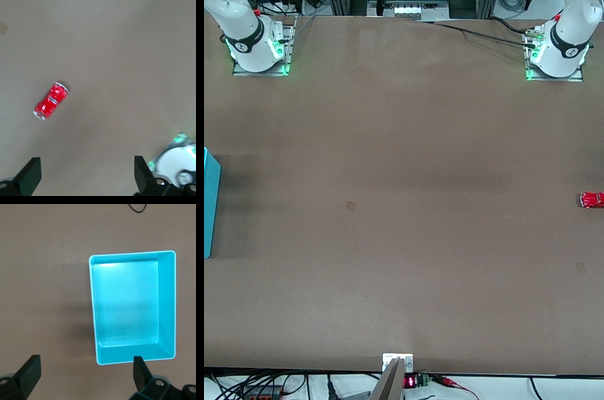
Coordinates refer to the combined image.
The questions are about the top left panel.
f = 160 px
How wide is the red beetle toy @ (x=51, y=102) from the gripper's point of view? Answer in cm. 4.0 cm.
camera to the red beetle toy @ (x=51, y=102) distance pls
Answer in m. 0.423 m.
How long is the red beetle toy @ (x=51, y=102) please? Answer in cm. 11.7 cm.
